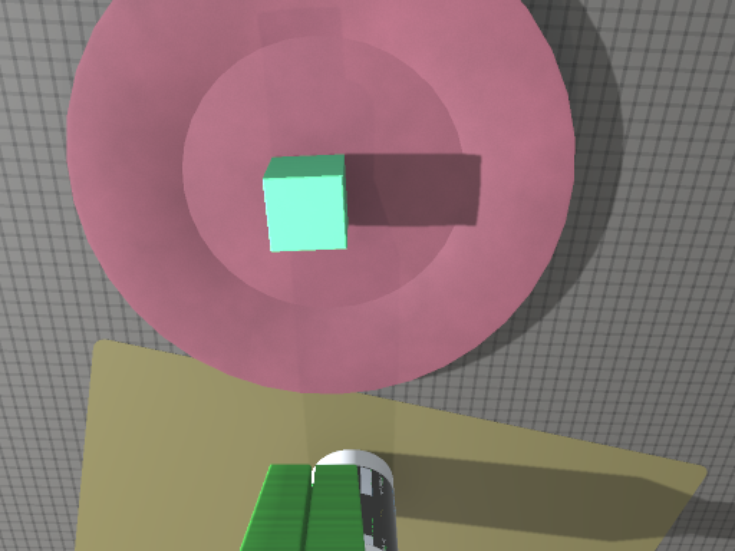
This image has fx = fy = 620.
The depth of the block located at (306, 203) is 297 millimetres.
The plate located at (306, 83) lies at roughly 310 millimetres from the camera.
From where the picture was taken, point (339, 415) is about 408 millimetres away.
Checking point (43, 200) against point (481, 424), the farther from the camera turns out to be point (481, 424).
Between point (147, 96) and point (155, 505), the one more in the foreground is point (147, 96).
